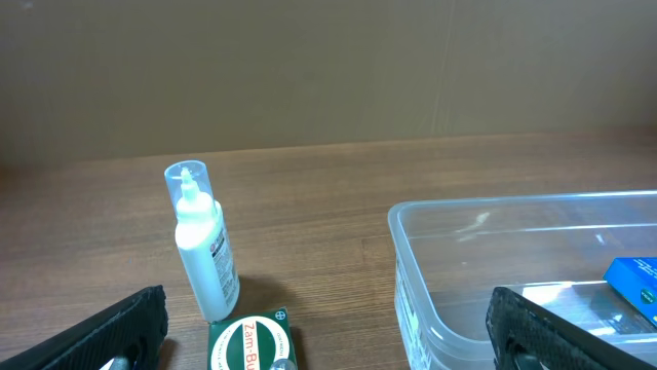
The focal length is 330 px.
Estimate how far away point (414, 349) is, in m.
0.23
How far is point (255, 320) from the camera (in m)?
0.26
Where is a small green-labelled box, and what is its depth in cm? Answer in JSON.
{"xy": [249, 342], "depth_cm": 24.2}
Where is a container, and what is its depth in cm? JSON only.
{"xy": [535, 245], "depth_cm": 30.1}
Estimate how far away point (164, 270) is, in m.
0.35
